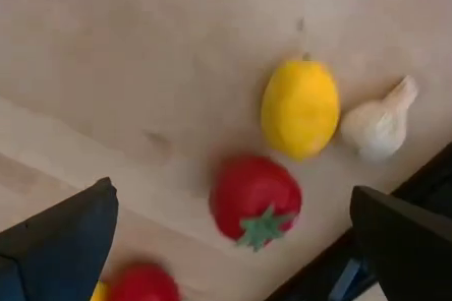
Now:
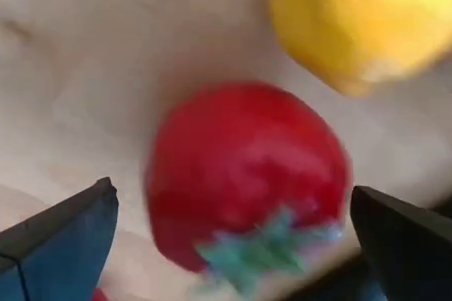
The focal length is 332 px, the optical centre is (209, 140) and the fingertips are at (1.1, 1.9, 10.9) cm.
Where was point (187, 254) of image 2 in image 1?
[236, 226]
